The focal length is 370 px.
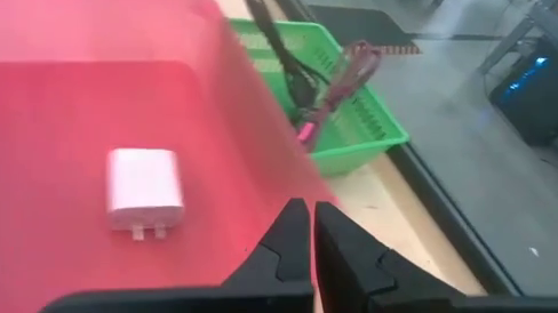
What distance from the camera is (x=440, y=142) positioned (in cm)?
208.0

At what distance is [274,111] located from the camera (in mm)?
257

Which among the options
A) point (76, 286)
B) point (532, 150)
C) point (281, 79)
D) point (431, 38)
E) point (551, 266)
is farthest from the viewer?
point (431, 38)

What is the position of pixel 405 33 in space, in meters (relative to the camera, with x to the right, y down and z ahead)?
(0.981, -0.954, 2.860)

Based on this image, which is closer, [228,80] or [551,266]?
[228,80]

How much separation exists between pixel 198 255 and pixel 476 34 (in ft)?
12.84

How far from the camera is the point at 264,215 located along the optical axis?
0.27 metres

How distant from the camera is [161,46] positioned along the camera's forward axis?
1.081ft

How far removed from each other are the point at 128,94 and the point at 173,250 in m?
0.14

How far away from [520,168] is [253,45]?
2.43 meters

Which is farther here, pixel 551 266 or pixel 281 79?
pixel 551 266

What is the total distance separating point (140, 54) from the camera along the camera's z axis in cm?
32.5

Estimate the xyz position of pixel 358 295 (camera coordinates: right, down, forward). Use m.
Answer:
(0.015, 0.026, 0.067)

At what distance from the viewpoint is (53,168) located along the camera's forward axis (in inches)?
9.42

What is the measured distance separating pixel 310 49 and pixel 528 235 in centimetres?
198.6

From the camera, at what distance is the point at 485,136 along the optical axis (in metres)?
2.32

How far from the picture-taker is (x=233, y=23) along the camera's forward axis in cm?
32.0

